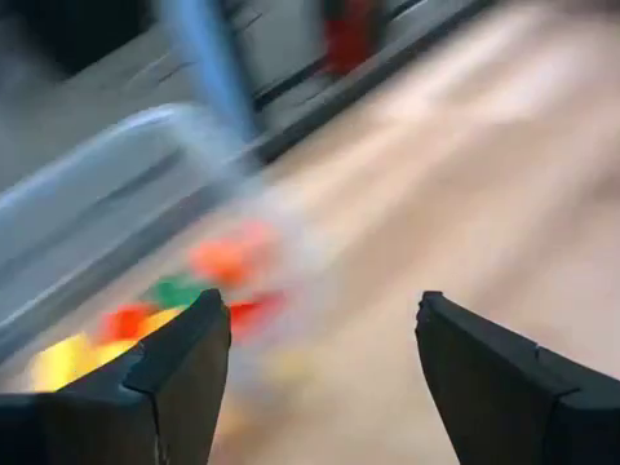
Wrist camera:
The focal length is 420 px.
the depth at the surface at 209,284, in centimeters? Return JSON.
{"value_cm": 36.2}
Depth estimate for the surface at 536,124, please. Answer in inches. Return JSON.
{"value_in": 15.9}
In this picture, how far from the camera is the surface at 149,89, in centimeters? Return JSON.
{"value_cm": 202.0}
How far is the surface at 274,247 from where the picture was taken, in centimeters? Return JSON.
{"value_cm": 37.6}
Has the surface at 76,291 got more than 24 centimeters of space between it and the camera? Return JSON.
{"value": true}
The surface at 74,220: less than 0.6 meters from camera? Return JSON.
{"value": true}
